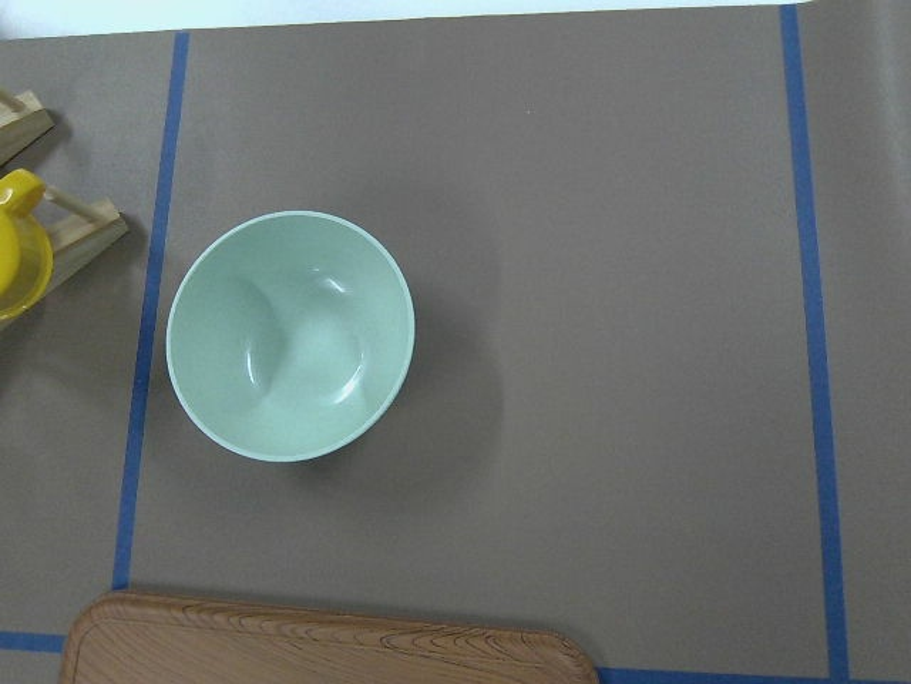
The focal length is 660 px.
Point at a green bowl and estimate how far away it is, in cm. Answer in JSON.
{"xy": [289, 342], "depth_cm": 39.7}
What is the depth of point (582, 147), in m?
0.411
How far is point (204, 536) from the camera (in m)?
0.387
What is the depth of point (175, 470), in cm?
39.6
